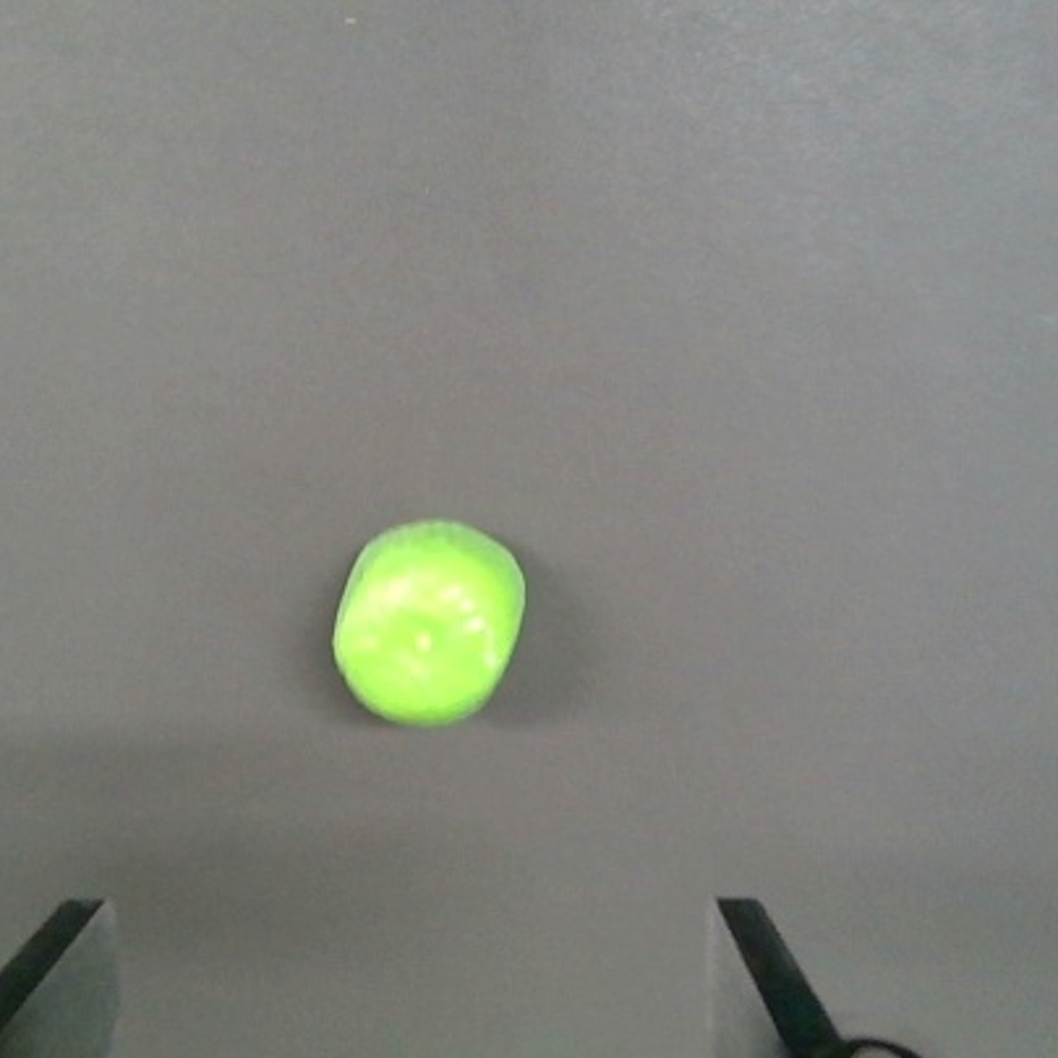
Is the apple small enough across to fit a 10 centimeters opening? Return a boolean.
True
